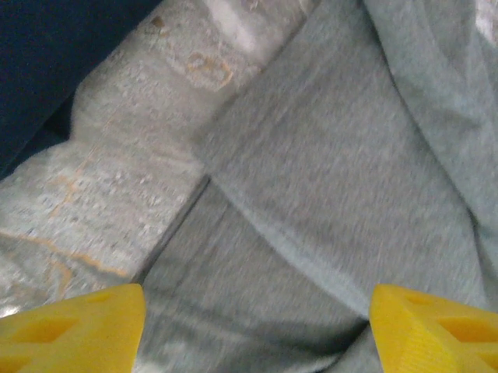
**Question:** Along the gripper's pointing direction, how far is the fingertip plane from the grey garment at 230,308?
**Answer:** Approximately 5.9cm

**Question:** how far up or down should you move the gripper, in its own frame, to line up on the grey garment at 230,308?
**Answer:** Down 6.7cm

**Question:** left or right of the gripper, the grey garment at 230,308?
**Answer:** Left

